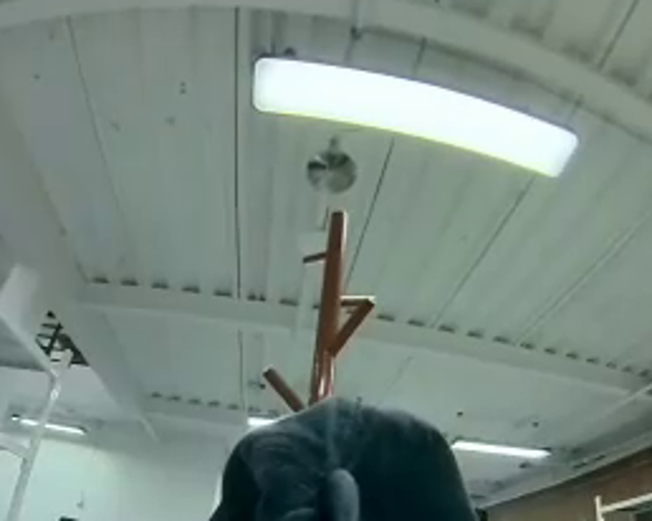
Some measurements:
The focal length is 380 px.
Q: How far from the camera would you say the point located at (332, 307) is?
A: around 57 cm
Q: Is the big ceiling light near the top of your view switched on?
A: Yes, it's lit.
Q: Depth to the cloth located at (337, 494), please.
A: around 8 cm
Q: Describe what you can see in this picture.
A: Looking up toward a white ceiling with bright lights, I see a reddish-brown wooden coat stand with short angled pegs and a dark, soft fabric item in front of its lower part.
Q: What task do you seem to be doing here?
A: I seem to be handling a dark fabric item at a coat stand, perhaps hanging it up or taking it down.
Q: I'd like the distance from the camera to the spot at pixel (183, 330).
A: around 295 cm
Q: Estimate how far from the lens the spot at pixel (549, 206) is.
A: around 199 cm
